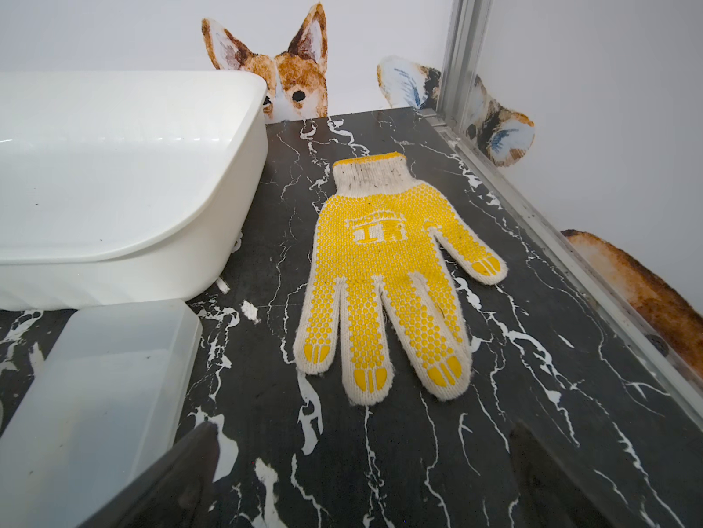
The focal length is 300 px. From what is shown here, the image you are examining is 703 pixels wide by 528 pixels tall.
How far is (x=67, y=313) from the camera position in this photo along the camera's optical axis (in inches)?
8.55

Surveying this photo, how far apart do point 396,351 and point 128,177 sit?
0.984ft

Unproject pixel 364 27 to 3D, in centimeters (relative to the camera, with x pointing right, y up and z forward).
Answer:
(1.7, 28.2, 38.0)

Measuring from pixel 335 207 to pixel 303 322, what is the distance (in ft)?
0.362

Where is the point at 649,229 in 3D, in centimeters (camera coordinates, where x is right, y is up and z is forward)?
(25.1, 2.7, 23.7)

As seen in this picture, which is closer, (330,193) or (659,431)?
(659,431)

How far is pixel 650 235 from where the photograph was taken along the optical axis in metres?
0.235

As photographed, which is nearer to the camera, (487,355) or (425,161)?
(487,355)

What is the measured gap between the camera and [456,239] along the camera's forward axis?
0.771 feet

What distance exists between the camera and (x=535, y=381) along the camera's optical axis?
0.169 meters

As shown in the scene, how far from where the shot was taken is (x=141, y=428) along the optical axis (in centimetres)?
14.3

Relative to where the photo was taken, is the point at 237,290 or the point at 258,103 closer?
the point at 237,290

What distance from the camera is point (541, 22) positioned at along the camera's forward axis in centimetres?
30.1

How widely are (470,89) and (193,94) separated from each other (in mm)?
361

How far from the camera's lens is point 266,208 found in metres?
0.284

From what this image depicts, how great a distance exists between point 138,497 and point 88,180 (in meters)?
0.334

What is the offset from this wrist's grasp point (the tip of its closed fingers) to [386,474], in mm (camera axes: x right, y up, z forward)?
(13, -46, 50)

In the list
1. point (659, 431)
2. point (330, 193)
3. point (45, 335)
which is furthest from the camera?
point (330, 193)

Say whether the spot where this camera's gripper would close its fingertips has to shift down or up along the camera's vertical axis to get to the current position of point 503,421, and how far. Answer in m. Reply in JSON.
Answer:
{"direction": "down", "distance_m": 0.029}

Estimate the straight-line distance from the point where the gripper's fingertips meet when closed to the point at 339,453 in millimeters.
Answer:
70

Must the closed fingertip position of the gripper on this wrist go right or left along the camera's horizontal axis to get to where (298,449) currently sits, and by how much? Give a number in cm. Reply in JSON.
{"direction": "left", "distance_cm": 3.2}

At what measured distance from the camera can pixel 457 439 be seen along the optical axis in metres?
0.153

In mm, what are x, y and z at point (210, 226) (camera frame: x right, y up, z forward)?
(-86, 21, 186)

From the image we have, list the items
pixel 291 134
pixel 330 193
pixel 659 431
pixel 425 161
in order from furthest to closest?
1. pixel 291 134
2. pixel 425 161
3. pixel 330 193
4. pixel 659 431

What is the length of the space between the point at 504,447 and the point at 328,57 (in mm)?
432

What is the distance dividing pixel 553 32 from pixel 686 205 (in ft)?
0.655

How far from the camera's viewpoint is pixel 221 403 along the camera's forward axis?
171mm
